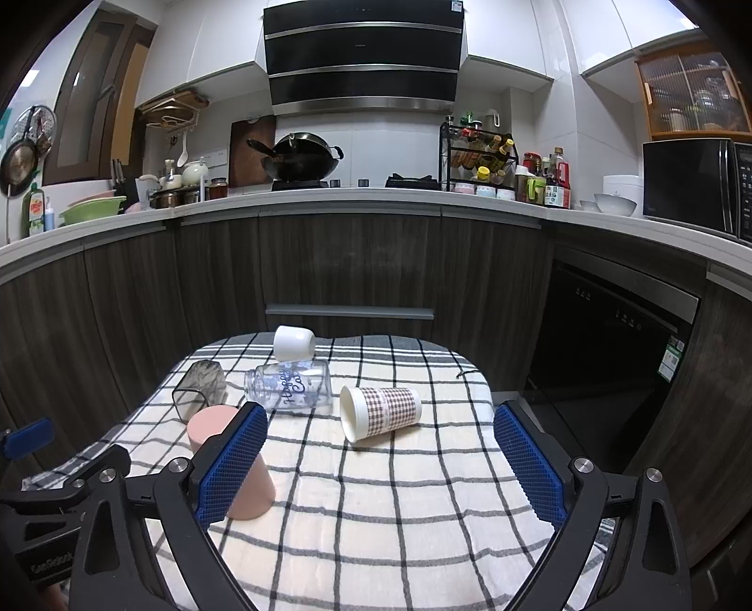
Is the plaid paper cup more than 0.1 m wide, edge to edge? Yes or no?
No.
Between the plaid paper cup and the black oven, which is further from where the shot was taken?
It's the black oven.
